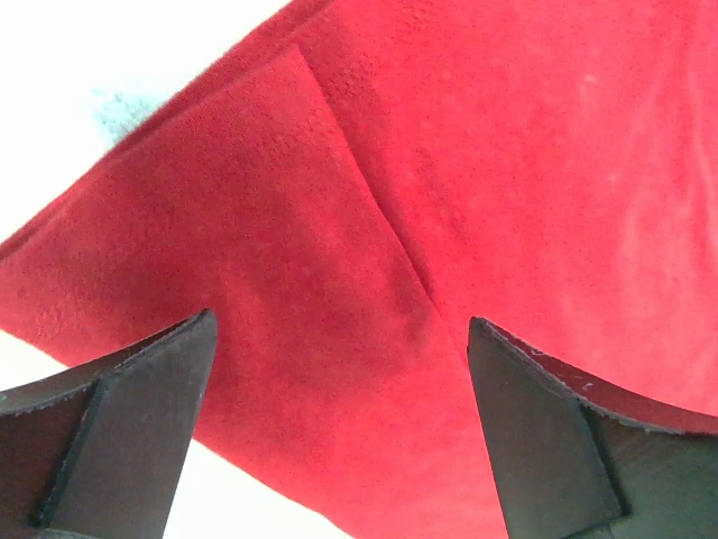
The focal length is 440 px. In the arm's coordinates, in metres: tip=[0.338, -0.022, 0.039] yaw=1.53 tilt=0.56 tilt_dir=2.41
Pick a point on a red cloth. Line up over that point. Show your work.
Red cloth: at (385, 173)
Going straight down, the gripper lands at: (317, 288)
Gap right in the picture ≈ 0.026 m
Gap up in the picture ≈ 0.044 m
Picture right, in the arm's axes = (cos(yaw), sin(yaw)) = (cos(1.53), sin(1.53)) = (0.041, 0.999)
Picture up, in the arm's axes = (-sin(yaw), cos(yaw)) = (-0.999, 0.041)
Move = gap right × picture right + gap up × picture up = 0.026 × (0.041, 0.999) + 0.044 × (-0.999, 0.041) = (-0.043, 0.028) m
New position = tip + move = (0.338, -0.022) + (-0.043, 0.028) = (0.295, 0.006) m
Distance to move = √((-0.043)² + 0.028²) = 0.051 m
Lined up already (within 0.02 m)? 0.051 ≥ 0.02, so no
